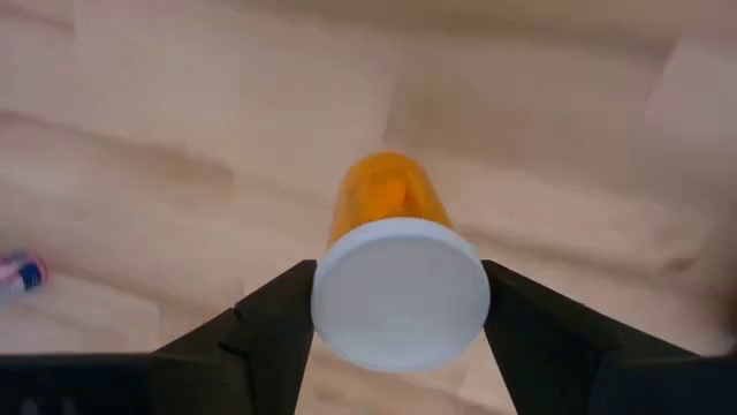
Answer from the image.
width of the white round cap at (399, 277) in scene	0.04 m
